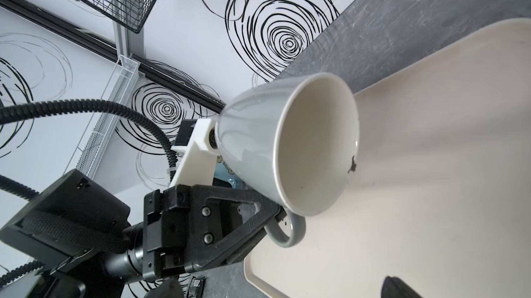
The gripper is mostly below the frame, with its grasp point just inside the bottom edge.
Only counting the approach direction, the tray seen at [445, 209] is forward of the fingertip plane by 78 millimeters.
